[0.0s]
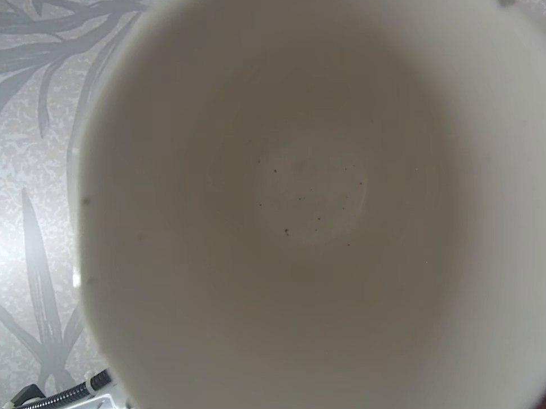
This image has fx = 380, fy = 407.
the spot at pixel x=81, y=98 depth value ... 0.71 m.
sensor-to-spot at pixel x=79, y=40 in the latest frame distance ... 0.71 m.
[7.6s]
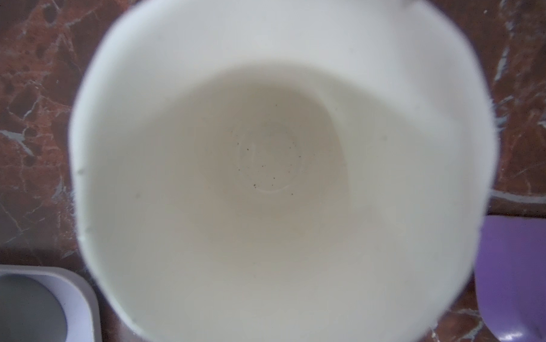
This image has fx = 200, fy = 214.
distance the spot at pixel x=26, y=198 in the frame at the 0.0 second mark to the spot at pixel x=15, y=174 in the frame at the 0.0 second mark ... 0.04 m.
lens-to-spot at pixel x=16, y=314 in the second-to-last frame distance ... 0.73 m.
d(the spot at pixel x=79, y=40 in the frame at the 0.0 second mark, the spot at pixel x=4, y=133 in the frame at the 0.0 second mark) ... 0.20 m.
